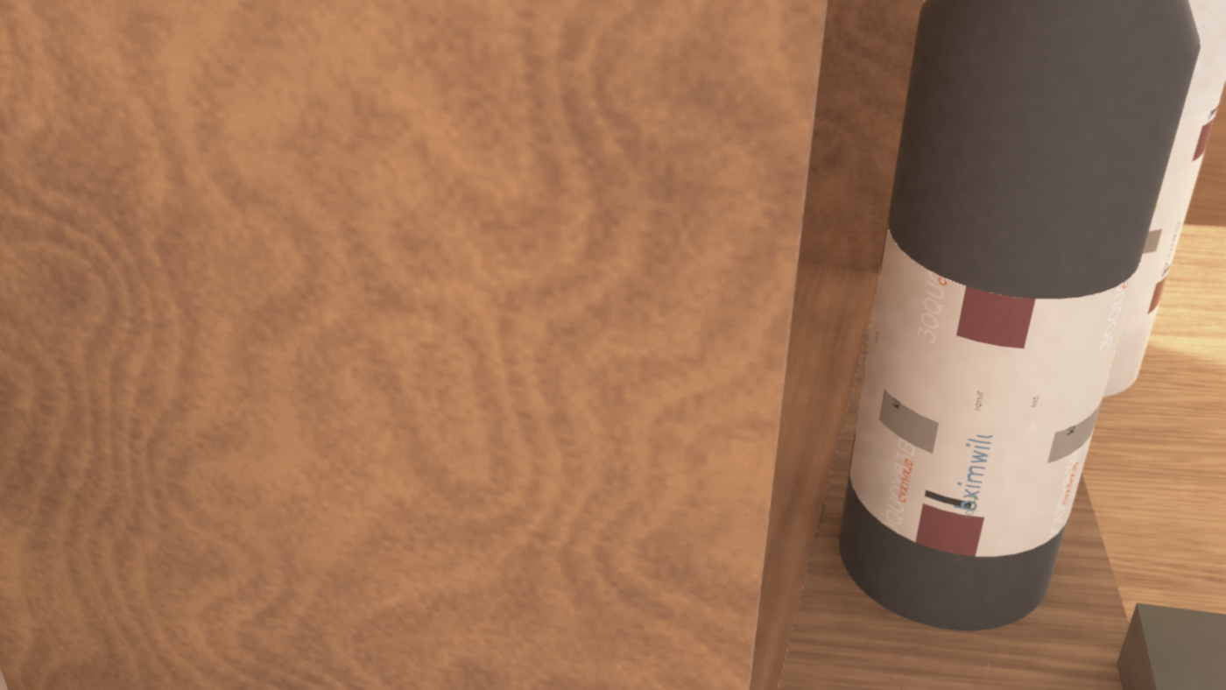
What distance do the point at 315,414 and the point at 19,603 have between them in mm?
158

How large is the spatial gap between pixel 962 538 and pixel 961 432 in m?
0.05

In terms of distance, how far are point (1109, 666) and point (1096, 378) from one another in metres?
0.12

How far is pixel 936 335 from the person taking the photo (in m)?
0.46

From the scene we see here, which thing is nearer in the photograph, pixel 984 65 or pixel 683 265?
pixel 683 265

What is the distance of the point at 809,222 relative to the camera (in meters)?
0.73

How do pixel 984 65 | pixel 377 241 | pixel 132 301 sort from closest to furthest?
pixel 377 241, pixel 132 301, pixel 984 65

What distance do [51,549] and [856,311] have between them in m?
0.43

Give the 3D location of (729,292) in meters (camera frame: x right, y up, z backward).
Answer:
(0.025, 0.011, -0.288)

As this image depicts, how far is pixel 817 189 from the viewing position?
72.3cm

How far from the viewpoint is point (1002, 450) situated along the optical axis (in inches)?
18.62

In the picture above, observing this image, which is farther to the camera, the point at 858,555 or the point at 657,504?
the point at 858,555

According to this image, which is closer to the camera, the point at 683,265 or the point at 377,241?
the point at 683,265

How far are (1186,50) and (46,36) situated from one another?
1.056ft

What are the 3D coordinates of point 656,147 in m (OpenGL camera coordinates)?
(0.009, 0.041, -0.275)

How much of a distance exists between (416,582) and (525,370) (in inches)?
3.41

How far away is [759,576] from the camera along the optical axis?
0.33 meters

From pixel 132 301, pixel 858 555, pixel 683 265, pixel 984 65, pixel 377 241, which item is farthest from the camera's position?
pixel 858 555

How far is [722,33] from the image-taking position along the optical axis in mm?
257

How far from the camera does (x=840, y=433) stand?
2.030 ft

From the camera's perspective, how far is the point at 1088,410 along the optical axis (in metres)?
0.48

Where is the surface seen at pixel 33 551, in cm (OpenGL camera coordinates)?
(-18.0, -6.4, -41.2)

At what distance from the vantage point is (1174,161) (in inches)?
23.03
